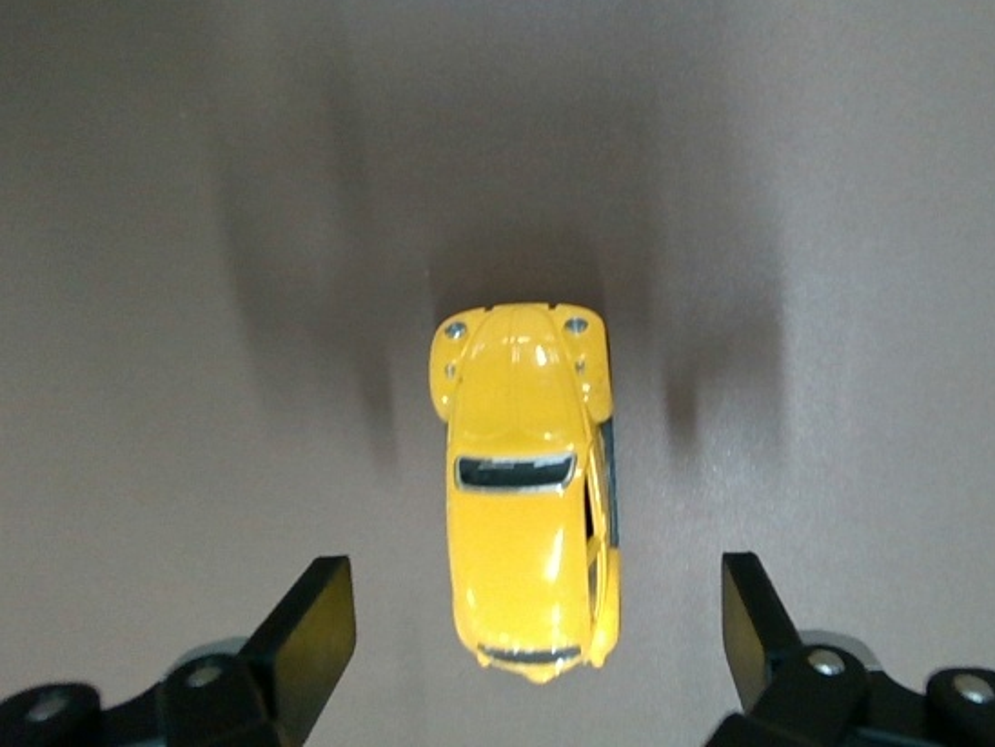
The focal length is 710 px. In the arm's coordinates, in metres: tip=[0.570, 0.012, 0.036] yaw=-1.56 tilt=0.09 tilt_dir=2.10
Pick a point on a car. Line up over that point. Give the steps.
Car: at (527, 495)
Spot straight below the gripper: (539, 569)
Error right in the picture ≈ -0.001 m
Error up in the picture ≈ 0.025 m
Picture right, in the arm's axes = (cos(yaw), sin(yaw)) = (cos(-1.56), sin(-1.56)) = (0.011, -1.000)
Picture up, in the arm's axes = (-sin(yaw), cos(yaw)) = (1.000, 0.011)
Move = error right * picture right + error up * picture up = -0.001 * (0.011, -1.000) + 0.025 * (1.000, 0.011) = (0.025, 0.001) m
Target = tip + move = (0.570, 0.012) + (0.025, 0.001) = (0.595, 0.013) m
Distance to move = sqrt(0.025^2 + 0.001^2) = 0.025 m
Lined up already (within 0.02 m)? 0.025 >= 0.02, so no
